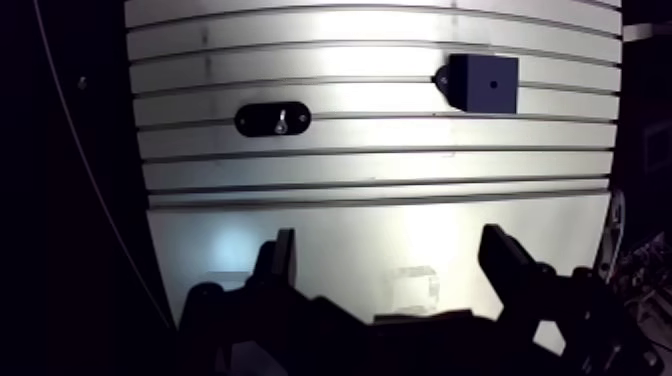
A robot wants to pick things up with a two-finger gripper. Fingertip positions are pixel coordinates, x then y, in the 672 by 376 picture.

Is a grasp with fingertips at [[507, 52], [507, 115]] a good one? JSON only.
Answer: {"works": true}

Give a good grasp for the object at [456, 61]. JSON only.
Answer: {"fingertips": [[475, 115], [478, 48]]}

